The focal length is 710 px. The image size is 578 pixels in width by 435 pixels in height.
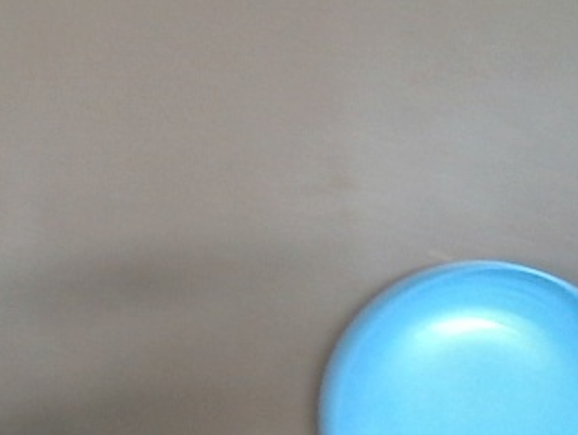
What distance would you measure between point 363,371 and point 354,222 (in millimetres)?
95

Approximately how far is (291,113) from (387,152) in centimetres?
6.6

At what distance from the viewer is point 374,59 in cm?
46.3

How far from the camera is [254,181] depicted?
0.47 metres

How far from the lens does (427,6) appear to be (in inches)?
18.22

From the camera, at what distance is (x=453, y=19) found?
0.46 metres

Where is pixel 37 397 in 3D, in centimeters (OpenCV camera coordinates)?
(-17.0, 12.1, 46.8)

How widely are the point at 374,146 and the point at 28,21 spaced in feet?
0.78

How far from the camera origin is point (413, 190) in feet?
1.51

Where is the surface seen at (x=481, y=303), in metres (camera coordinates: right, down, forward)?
(0.122, 0.055, 0.451)

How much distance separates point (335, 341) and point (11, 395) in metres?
0.22

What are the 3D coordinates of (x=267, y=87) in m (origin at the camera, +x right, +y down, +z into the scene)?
(-0.014, -0.082, 0.465)

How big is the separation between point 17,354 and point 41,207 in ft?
0.33

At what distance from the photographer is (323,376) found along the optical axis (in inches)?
18.13

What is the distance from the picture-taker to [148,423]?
465 mm

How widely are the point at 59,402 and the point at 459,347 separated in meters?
0.27

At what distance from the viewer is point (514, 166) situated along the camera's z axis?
459 mm

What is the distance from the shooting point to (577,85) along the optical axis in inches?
18.05
